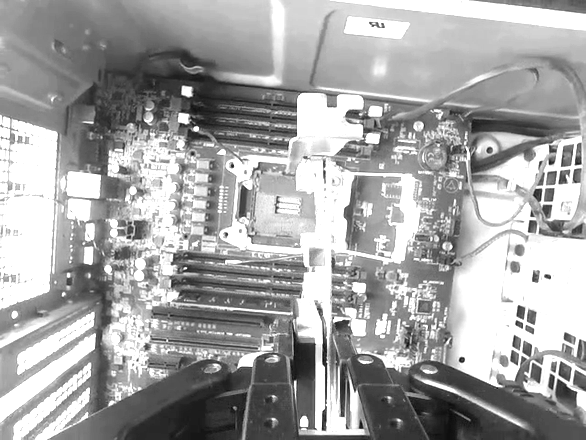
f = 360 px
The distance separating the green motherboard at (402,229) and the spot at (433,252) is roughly seven centimetres.
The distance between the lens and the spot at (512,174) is thirty-one centimetres.
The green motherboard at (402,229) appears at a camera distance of twenty-five centimetres.
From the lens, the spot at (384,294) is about thirty centimetres away.
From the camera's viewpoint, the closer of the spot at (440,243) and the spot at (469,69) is the spot at (469,69).
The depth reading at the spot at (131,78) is twenty-eight centimetres.
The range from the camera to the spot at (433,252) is thirty centimetres.
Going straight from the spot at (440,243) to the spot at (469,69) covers fourteen centimetres.
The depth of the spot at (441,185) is twenty-nine centimetres.
